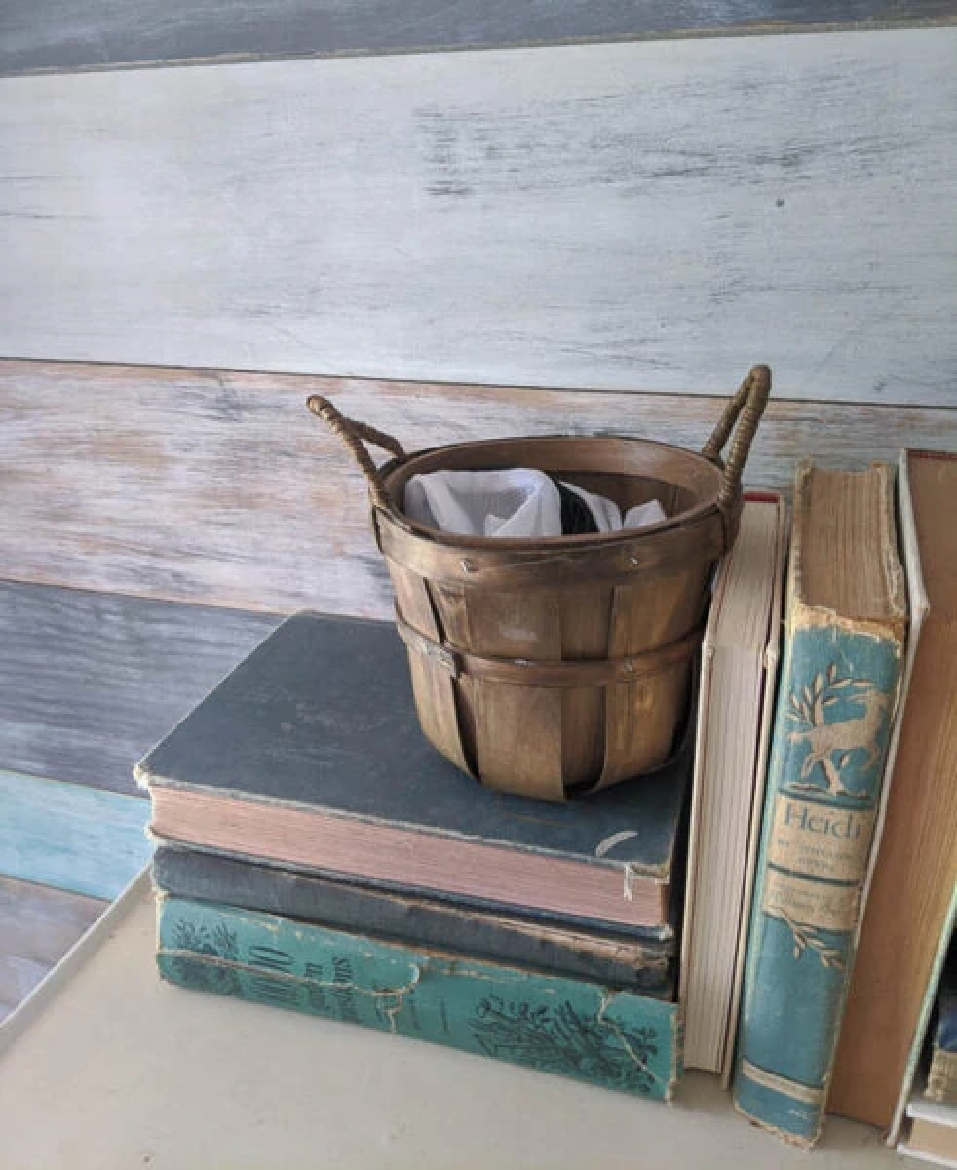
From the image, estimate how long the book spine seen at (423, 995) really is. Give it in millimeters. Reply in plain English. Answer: End to end, the book spine seen at (423, 995) spans about 208 mm.
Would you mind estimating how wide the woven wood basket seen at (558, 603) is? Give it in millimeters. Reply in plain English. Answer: Edge to edge, the woven wood basket seen at (558, 603) spans 183 mm.
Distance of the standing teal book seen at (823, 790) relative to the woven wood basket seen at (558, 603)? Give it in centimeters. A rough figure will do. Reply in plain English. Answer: The vector from the woven wood basket seen at (558, 603) to the standing teal book seen at (823, 790) has a length of 11 cm.
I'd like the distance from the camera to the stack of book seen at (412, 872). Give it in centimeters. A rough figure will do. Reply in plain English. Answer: The estimated depth of the stack of book seen at (412, 872) from the camera is 56 cm.
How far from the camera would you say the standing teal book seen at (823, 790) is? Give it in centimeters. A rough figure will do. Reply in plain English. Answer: Looking through the camera, the standing teal book seen at (823, 790) is about 49 cm away.
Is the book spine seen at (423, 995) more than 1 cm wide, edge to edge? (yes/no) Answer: yes
